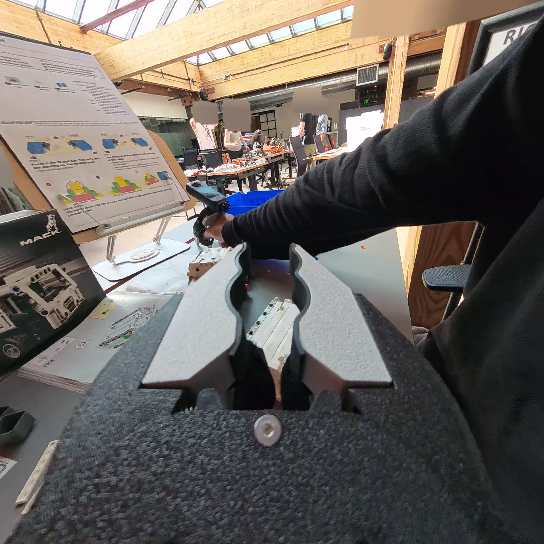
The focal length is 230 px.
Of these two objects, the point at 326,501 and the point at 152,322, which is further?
the point at 152,322

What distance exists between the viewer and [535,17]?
415 mm

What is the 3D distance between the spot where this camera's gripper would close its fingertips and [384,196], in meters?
0.215

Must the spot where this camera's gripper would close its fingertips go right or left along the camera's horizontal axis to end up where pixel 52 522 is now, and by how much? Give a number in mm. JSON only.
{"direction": "left", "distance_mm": 39}

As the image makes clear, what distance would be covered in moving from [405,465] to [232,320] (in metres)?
0.059

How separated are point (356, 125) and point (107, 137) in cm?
401.7

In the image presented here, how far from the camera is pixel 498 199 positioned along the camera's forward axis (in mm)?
227

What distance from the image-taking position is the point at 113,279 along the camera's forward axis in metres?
0.543

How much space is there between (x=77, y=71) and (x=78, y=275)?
0.521 m

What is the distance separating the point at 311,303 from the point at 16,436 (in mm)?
354

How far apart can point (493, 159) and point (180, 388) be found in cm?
31.2

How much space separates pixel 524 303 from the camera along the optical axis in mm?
165

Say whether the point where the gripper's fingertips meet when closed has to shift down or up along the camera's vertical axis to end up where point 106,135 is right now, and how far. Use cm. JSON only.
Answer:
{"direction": "up", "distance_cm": 30.5}

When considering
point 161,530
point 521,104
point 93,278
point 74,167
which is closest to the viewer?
point 161,530

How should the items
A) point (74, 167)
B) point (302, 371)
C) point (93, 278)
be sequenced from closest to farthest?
point (302, 371) → point (93, 278) → point (74, 167)

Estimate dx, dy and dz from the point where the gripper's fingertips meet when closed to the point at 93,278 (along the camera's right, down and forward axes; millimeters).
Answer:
(-336, 26, 277)

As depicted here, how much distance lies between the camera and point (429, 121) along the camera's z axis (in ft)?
0.811

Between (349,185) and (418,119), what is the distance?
0.100 meters

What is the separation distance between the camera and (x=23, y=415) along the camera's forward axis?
0.246 metres

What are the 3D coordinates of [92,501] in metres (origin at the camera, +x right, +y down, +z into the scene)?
(-0.032, 0.041, 0.040)

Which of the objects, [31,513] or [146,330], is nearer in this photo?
[31,513]

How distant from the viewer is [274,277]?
0.477 metres

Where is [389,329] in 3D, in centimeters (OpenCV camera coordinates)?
(4.1, 2.0, 8.0)

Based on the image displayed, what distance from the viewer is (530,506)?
0.150 m

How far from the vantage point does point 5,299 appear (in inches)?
12.46

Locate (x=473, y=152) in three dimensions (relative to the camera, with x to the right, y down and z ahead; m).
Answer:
(0.197, -0.117, 0.223)
